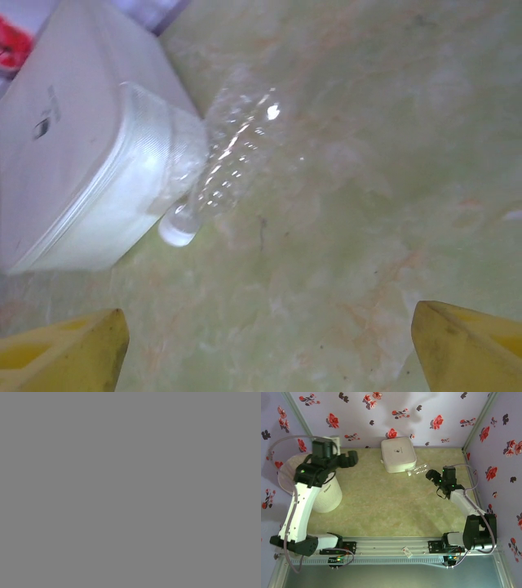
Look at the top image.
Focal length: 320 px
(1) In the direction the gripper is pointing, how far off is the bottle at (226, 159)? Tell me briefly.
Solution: Looks like 211 mm.
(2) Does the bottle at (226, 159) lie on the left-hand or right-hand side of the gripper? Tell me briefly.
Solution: left
